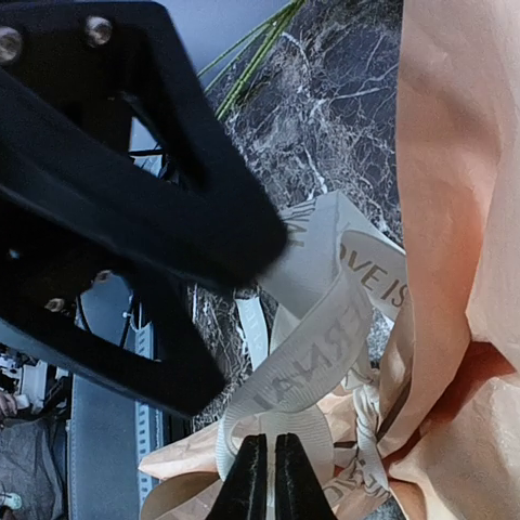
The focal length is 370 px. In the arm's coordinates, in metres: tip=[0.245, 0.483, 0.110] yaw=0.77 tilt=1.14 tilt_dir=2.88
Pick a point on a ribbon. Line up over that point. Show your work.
Ribbon: at (312, 347)
Spot straight below the gripper: (270, 449)
Offset right in the image ≈ 0.015 m
Offset up in the image ≈ 0.027 m
Image right, in the arm's axes = (cos(yaw), sin(yaw)) = (cos(0.77), sin(0.77)) = (0.718, 0.696)
Image up, in the arm's axes = (-sin(yaw), cos(yaw)) = (-0.696, 0.718)
Move = offset right × image right + offset up × image up = 0.015 × (0.718, 0.696) + 0.027 × (-0.696, 0.718) = (-0.008, 0.030) m
Target = tip + move = (0.245, 0.483) + (-0.008, 0.030) = (0.237, 0.513) m
Distance to move = √((-0.008)² + 0.030²) = 0.031 m
Lined up already (within 0.02 m)? 0.031 ≥ 0.02, so no
